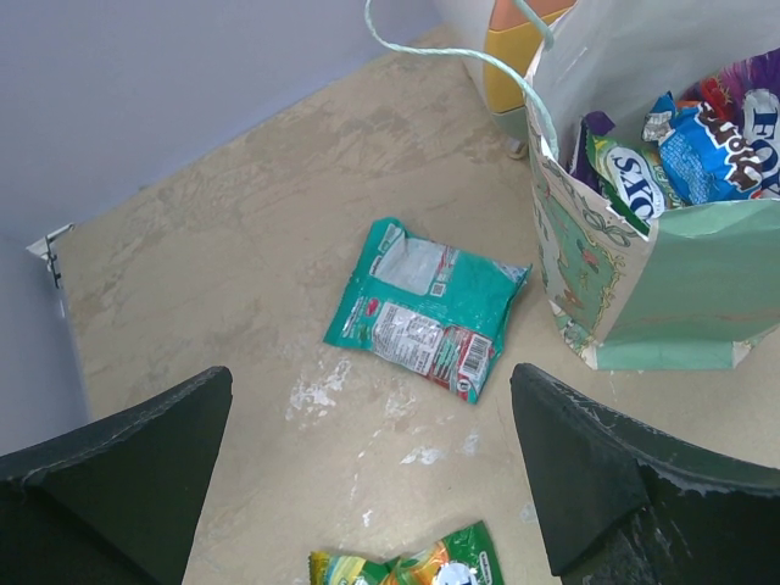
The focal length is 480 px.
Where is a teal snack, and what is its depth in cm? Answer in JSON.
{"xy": [427, 311], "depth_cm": 41.5}
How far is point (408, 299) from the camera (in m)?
0.425
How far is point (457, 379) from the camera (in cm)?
40.4
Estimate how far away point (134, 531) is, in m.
0.092
